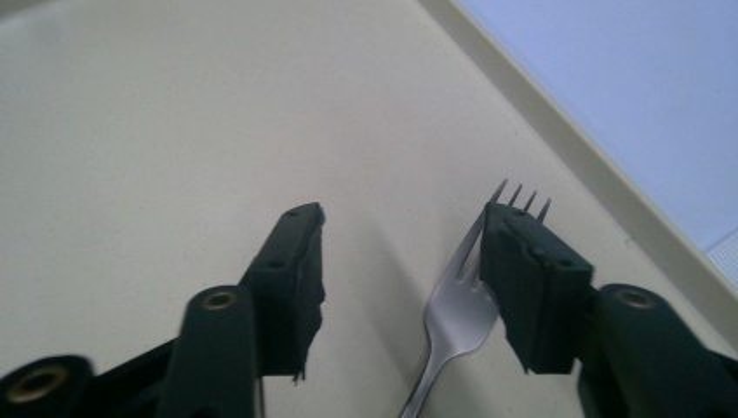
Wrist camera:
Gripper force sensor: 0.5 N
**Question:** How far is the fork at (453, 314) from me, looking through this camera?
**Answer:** approx. 14.1 centimeters

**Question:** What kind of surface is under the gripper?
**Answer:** A smooth, pale off-white surface

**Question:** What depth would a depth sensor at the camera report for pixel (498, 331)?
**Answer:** approx. 13.8 centimeters

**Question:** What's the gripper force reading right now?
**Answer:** 0.5 N

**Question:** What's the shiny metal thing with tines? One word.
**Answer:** Fork

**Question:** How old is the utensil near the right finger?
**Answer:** Can't tell from the photo

